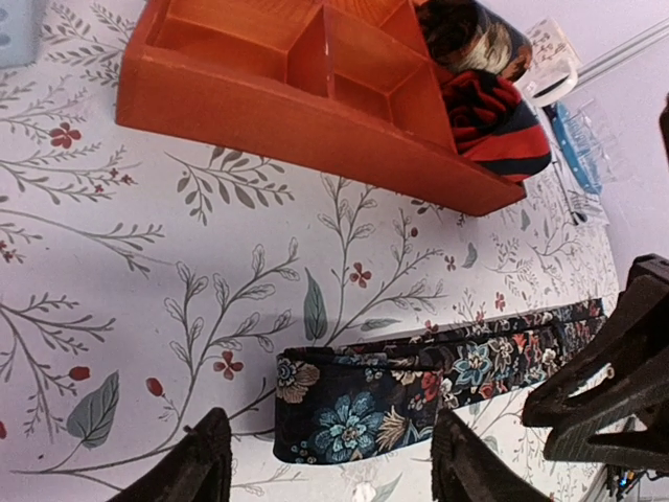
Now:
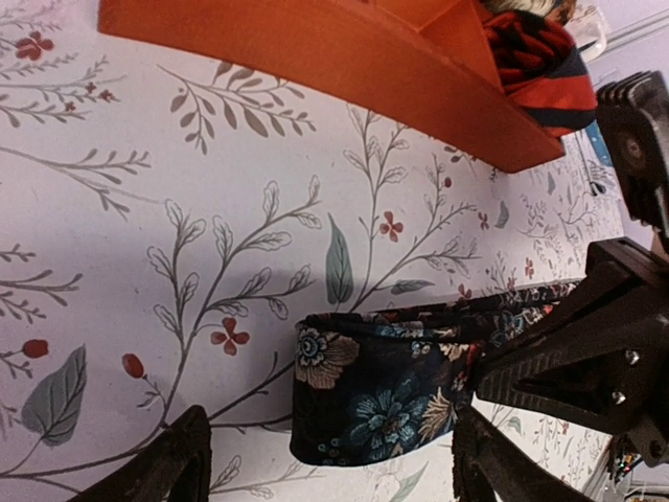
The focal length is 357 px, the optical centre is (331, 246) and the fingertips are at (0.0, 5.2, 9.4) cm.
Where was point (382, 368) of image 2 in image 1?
[340, 388]
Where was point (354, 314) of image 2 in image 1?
[328, 347]
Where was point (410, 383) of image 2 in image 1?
[366, 401]
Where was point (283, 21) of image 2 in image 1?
[261, 116]
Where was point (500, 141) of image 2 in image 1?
[461, 192]
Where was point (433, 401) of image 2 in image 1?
[387, 416]
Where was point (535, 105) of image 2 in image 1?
[490, 158]
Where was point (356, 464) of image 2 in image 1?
[322, 463]
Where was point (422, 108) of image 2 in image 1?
[385, 172]
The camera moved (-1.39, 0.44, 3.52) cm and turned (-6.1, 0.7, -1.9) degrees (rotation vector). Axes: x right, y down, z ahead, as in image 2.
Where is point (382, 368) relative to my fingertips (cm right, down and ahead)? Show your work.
In image 1: (340, 388)
Lens distortion: small
With the camera's turn undone = (340, 388) rotated by (6.1, -0.7, 1.9) degrees = (331, 346)
Shift in x = 331 - 382 = -51 px
Pixels from centre = 331 - 331 = 0 px
Depth = (focal length * move right - pixels from centre * move ahead) / shift = (357 * (-1.39) - 0 * 3.52) / (-51) = (-496.23 - 0) / (-51) = -496.23 / (-51) = 9.7 cm
Right of the camera ~ 1.5 cm
Down from the camera ~ 3.5 cm
From the fingertips = (right, down, depth) - fingertips = (1.5, 3.5, 9.7) - (0.0, 5.2, 9.4) = (1.5, -1.7, 0.3) cm
Is that point where the fingertips would close? maybe
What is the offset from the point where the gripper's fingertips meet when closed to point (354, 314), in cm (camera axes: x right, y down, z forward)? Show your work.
In image 1: (328, 347)
Lens distortion: small
With the camera's turn undone = (328, 347) rotated by (6.1, -0.7, 1.9) degrees = (321, 307)
Shift in x = 321 - 354 = -33 px
Pixels from centre = 321 - 331 = -10 px
Depth = (focal length * move right - pixels from centre * move ahead) / shift = (357 * (-1.39) - (-10) * 3.52) / (-33) = (-496.23 - (-35.2)) / (-33) = -461.03 / (-33) = 14.0 cm
Right of the camera = (x - centre x) * depth / focal length = (354 - 331) * 14.0 / 357 = 0.9 cm
Down from the camera = (y - centre y) * depth / focal length = (314 - 246) * 14.0 / 357 = 2.7 cm
From the fingertips = (right, down, depth) - fingertips = (0.9, 2.7, 14.0) - (0.0, 5.2, 9.4) = (0.9, -2.5, 4.6) cm
Is that point where the fingertips would close? no
